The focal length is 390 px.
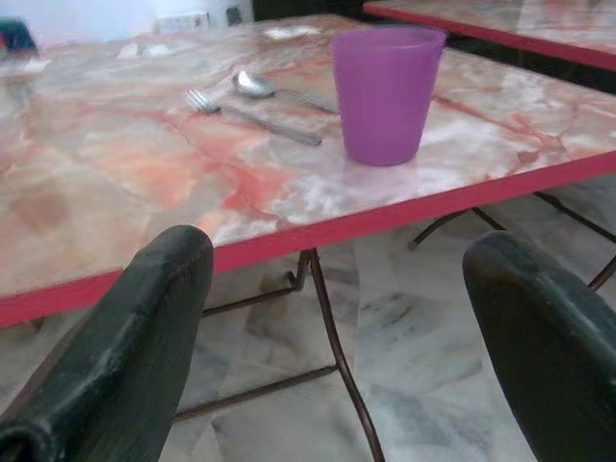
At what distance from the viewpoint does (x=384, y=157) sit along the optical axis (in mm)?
272

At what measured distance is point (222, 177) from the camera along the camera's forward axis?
27.8cm

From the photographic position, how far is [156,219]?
0.239 m

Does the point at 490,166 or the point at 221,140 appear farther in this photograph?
the point at 221,140

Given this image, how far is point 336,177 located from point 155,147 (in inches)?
6.60

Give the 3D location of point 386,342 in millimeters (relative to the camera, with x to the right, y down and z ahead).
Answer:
(187, 300, 992)

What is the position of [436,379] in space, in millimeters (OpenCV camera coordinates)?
(286, 360, 896)

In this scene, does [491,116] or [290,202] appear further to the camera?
[491,116]

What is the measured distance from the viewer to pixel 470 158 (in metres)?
0.281

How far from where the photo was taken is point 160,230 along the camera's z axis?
0.752 ft

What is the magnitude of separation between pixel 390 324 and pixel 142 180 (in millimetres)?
878

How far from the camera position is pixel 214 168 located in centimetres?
29.0

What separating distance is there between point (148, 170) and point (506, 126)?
292mm

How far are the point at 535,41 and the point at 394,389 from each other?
2.402ft

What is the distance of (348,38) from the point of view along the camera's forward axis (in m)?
0.269

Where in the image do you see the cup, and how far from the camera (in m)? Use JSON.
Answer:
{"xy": [385, 94], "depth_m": 0.240}

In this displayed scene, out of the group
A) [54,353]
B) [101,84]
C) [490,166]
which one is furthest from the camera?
[101,84]

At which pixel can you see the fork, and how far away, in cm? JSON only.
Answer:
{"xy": [245, 113], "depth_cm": 38.8}

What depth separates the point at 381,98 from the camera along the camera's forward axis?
242 millimetres
